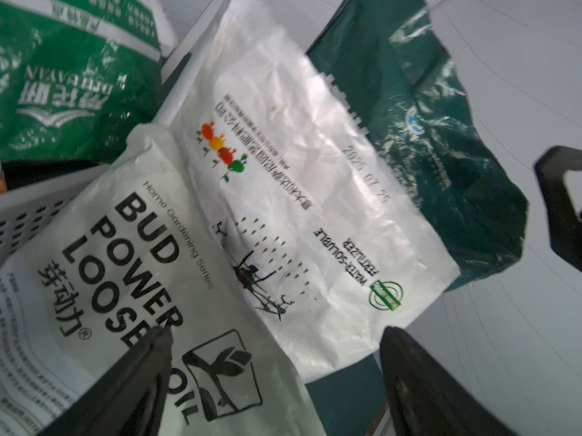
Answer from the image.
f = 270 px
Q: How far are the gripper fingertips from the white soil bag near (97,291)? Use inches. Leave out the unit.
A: 4.1
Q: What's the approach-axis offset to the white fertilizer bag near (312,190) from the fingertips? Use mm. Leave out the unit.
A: 60
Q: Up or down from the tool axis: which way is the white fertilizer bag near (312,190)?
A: up
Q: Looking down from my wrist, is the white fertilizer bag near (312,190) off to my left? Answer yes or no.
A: No
